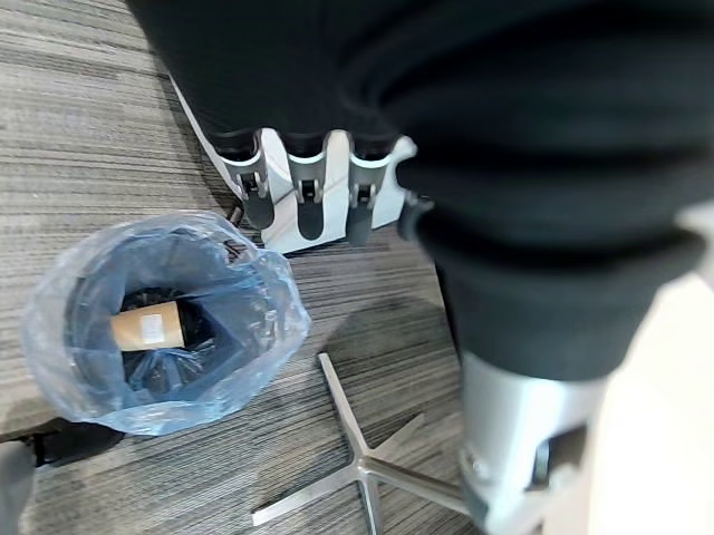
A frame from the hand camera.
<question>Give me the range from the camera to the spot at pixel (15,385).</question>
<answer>20.1 in</answer>
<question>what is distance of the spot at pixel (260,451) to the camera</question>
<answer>25.6 in</answer>
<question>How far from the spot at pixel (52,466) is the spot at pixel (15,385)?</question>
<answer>5.2 in</answer>
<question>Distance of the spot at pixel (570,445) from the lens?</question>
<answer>3.1 in</answer>
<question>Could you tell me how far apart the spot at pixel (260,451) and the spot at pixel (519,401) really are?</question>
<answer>26.8 in</answer>
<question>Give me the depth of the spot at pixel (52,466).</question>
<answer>19.9 in</answer>
